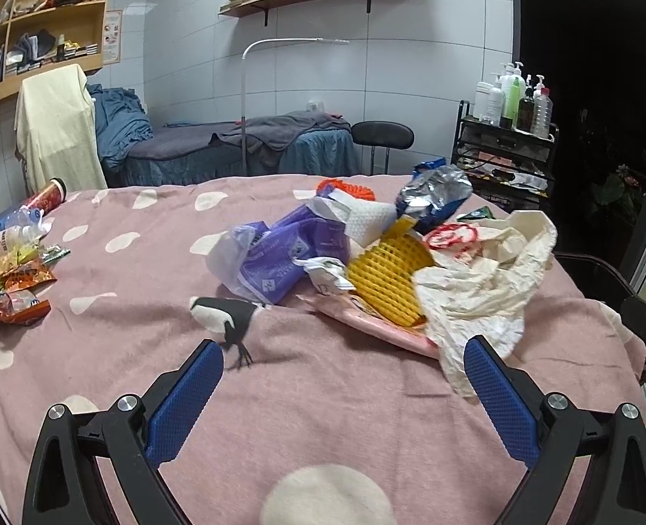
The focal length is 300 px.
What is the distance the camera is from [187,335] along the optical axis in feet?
0.721

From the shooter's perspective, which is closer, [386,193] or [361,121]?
[386,193]

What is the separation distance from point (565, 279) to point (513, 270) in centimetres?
16.2

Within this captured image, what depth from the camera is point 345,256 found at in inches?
11.81

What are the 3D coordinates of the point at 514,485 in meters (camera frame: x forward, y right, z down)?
(0.100, 0.098, 0.120)

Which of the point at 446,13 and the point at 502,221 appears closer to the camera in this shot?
the point at 502,221

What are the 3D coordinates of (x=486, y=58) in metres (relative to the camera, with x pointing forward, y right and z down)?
(0.988, 0.734, -0.942)

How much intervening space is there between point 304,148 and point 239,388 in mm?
1014

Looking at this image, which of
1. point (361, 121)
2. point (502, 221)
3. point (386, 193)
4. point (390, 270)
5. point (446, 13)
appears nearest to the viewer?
point (502, 221)

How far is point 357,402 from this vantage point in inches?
6.71

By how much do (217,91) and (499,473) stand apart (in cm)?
234.3

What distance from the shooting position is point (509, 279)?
19.0 cm

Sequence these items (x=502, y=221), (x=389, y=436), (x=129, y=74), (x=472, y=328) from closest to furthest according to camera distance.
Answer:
(x=389, y=436) < (x=472, y=328) < (x=502, y=221) < (x=129, y=74)

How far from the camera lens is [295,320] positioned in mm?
223

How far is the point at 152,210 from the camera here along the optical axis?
20.94 inches

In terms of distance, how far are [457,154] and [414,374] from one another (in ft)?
2.831

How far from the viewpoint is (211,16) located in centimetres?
152.7

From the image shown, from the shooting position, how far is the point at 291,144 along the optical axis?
1027 mm

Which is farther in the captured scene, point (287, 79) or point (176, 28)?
point (176, 28)

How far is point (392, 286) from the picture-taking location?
27.3 cm

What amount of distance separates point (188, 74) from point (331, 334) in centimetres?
253.1

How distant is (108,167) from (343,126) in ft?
4.705

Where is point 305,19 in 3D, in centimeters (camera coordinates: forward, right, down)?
(129.1, -12.9, -137.7)
